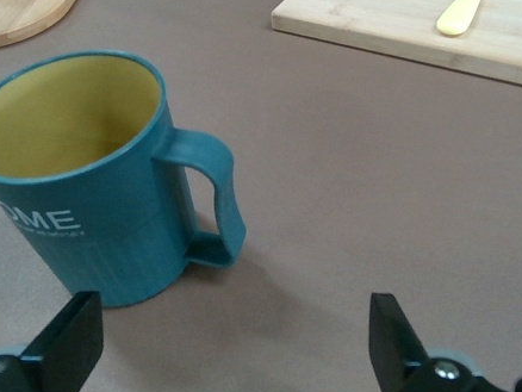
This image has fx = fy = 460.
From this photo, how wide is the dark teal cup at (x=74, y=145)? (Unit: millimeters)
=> 77 millimeters wide.
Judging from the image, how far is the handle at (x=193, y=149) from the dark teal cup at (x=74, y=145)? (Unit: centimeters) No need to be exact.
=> 9 centimeters or so.
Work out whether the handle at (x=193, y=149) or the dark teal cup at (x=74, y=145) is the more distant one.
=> The dark teal cup, it's more distant.
